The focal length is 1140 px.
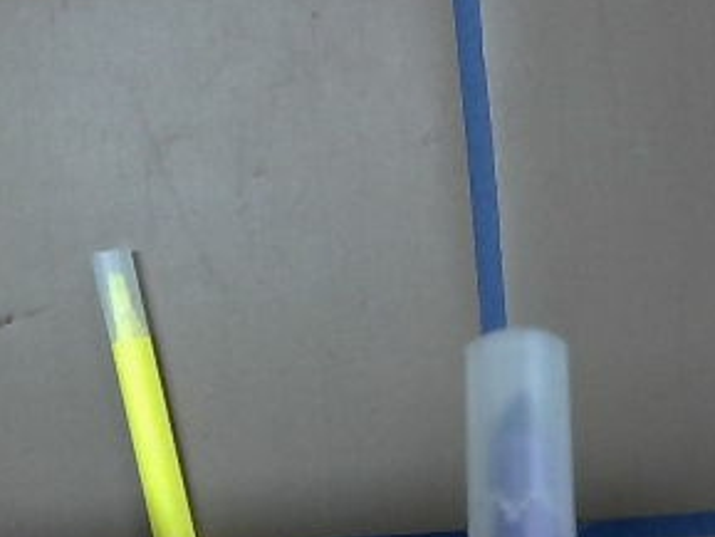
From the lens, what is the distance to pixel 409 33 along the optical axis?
1.451 feet

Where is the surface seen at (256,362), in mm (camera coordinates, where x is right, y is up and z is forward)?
(-39, -37, 450)

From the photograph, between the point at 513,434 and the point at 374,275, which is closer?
the point at 513,434

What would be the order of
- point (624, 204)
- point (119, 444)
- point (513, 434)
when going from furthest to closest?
point (119, 444) → point (624, 204) → point (513, 434)

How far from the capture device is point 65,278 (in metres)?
0.461

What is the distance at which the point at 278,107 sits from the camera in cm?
44.9

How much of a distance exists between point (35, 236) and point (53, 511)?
10.9 cm

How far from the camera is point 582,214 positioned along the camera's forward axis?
433mm

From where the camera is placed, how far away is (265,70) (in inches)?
17.71

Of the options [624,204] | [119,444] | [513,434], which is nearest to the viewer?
[513,434]

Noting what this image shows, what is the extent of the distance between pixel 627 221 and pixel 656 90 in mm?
50

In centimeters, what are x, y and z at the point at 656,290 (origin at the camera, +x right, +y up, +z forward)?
(11.4, -0.8, 42.9)

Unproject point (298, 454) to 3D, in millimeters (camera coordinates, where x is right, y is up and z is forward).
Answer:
(-23, -73, 448)

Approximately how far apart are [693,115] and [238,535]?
24.0 centimetres

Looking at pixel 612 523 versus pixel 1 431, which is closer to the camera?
pixel 612 523

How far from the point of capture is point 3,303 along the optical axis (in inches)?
18.29

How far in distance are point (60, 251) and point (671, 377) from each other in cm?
24.2

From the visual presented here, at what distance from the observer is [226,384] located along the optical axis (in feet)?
1.483

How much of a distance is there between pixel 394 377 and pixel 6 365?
15.4 centimetres

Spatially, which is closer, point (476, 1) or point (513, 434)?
point (513, 434)

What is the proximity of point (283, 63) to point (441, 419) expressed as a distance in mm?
149

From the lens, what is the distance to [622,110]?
1.413ft

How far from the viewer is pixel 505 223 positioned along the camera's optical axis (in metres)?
0.437
